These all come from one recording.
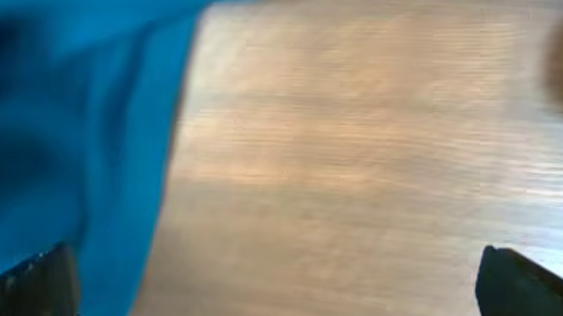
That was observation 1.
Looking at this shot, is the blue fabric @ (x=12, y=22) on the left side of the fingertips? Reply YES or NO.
YES
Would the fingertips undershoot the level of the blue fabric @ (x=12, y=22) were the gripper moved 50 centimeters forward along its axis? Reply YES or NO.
NO
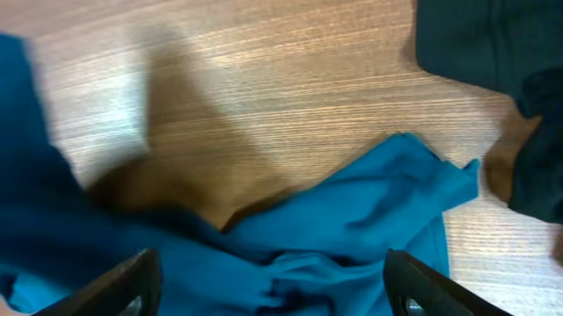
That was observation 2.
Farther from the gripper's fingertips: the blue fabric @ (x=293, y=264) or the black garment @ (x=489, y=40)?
the black garment
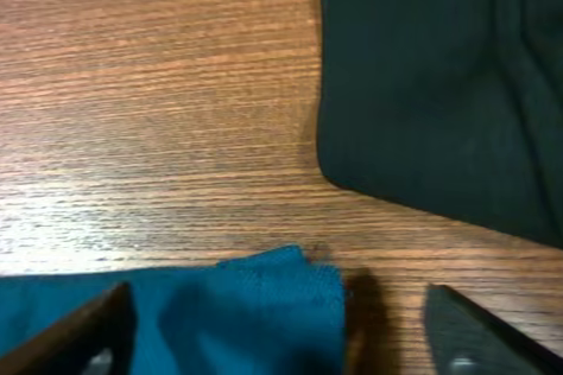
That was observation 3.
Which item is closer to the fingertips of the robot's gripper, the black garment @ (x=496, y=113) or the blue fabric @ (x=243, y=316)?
the blue fabric
